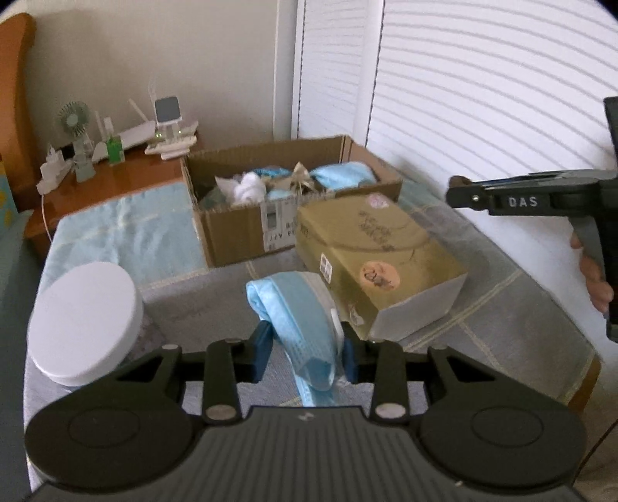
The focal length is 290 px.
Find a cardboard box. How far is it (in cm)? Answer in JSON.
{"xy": [391, 279], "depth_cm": 19.2}
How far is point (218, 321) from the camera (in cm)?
23.1
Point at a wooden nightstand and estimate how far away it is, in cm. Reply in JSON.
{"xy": [142, 171], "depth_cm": 56.0}
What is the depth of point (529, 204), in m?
0.13
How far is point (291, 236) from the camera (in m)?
0.28
